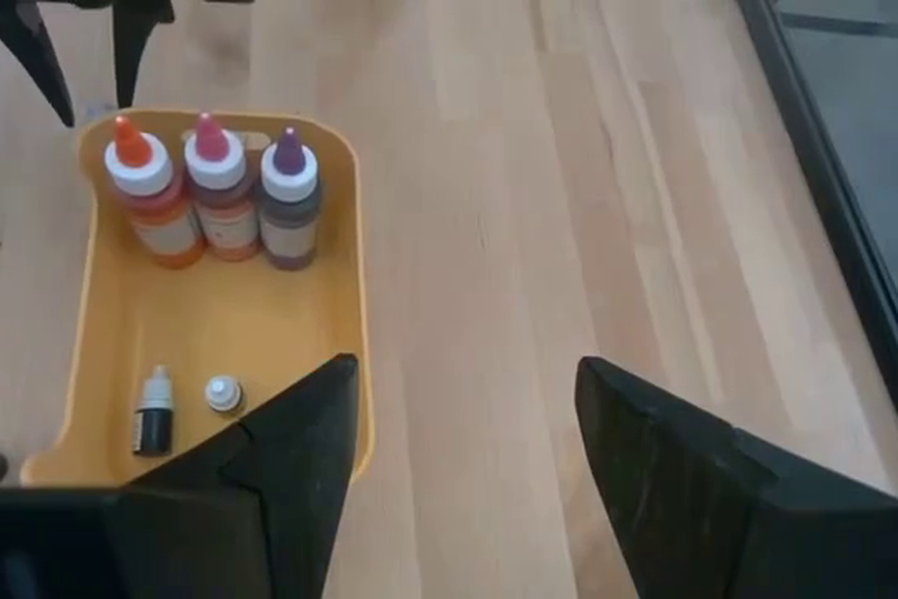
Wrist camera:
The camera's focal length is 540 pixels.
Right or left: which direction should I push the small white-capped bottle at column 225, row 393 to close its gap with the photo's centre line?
right
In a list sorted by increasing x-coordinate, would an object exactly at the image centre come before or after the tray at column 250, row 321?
after
